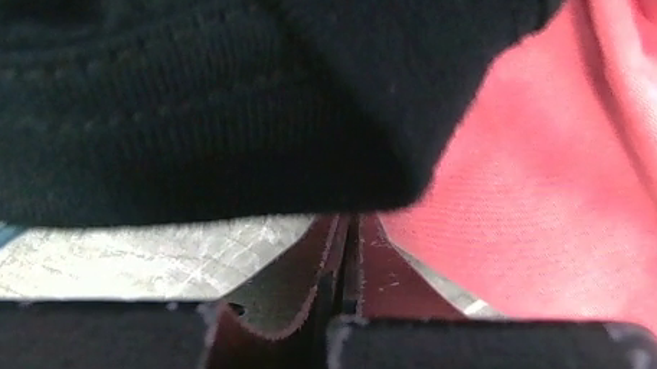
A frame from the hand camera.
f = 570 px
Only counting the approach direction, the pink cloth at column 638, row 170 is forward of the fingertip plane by 0.5 inches.
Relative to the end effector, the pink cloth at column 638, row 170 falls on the right.
